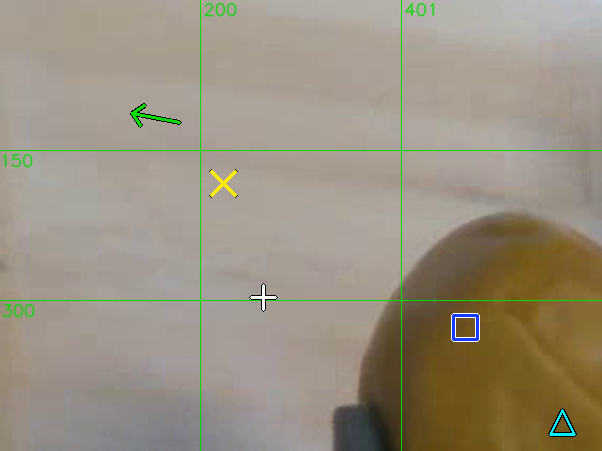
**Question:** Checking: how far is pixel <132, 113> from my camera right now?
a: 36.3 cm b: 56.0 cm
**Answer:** a: 36.3 cm

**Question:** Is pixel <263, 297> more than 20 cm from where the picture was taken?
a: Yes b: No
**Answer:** a: Yes

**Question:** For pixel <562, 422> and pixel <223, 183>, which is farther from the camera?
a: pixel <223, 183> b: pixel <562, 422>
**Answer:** a: pixel <223, 183>

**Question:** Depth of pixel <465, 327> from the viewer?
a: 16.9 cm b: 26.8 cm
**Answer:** a: 16.9 cm

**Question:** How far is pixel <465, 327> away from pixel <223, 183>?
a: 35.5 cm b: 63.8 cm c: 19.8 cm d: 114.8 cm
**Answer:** c: 19.8 cm

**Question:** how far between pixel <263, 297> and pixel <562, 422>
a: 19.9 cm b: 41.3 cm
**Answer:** a: 19.9 cm

